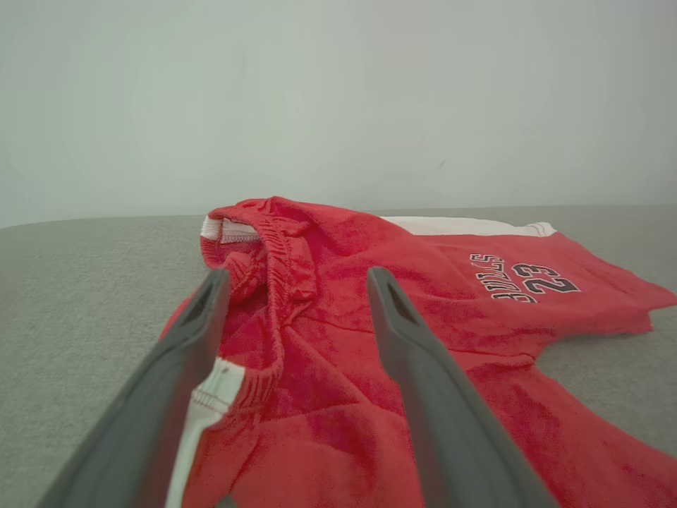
In this image, the depth of the spot at (350, 427) is roughly 138 mm.
Seen from the camera, the spot at (121, 319) lies at a depth of 203 mm.
The spot at (398, 106) appears at a camera distance of 464 mm.
